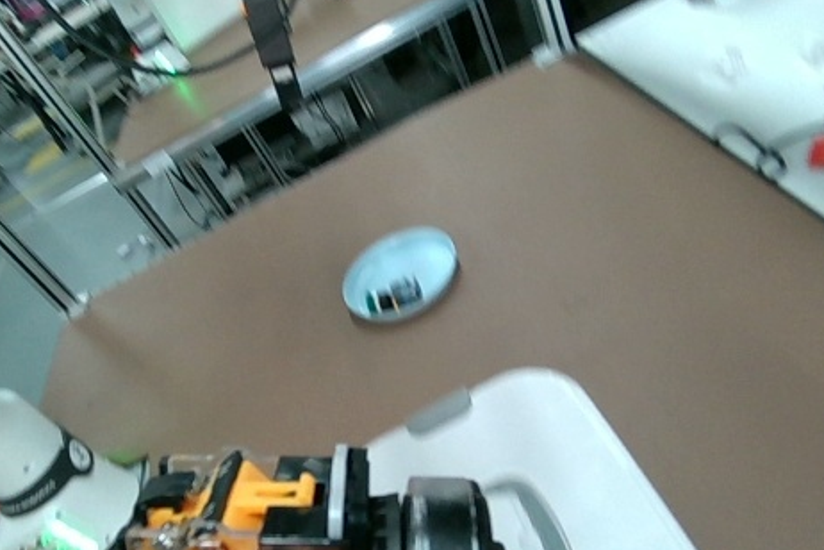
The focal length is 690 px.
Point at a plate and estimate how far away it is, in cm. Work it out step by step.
Location: (403, 274)
Opposite edges: (347, 302), (455, 248)
Apparent size = √((455 − 347)² + (302 − 248)²) = 121 px
Actual size ≈ 18.3 cm
Distance from the camera = focal length × actual size ÷ apparent size = 690 × 18.3 ÷ 121 = 104.4 cm
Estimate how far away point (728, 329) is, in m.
0.750
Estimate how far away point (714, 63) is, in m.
1.111
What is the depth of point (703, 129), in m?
1.006
